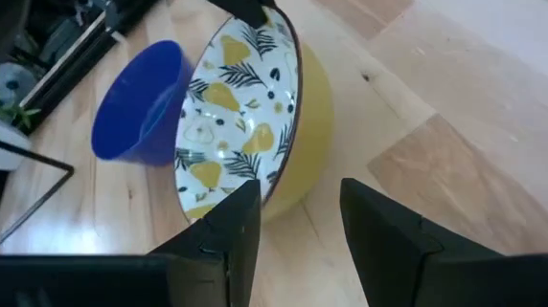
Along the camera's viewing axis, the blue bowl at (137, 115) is 31.9 cm out.
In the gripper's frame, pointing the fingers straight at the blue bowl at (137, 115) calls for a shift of 15.3 cm to the left and 2.9 cm down.
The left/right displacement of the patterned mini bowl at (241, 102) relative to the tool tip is 3.1 cm to the left.
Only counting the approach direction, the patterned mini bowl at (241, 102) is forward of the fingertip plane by 9.4 cm.
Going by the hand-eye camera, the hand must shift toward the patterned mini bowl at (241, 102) up.
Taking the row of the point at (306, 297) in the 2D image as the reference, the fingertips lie above it.
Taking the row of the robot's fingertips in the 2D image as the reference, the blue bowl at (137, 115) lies above it.
